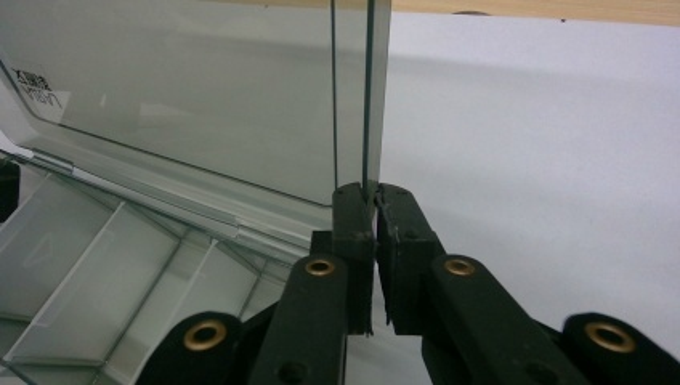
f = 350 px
**Question:** the depth at point (579, 158)?
**Answer:** 15.6 cm

**Question:** Quick one: depth of point (140, 206)?
**Answer:** 13.9 cm

**Question:** 6 cm: is point (392, 254) farther than that from the camera?
**Answer:** yes

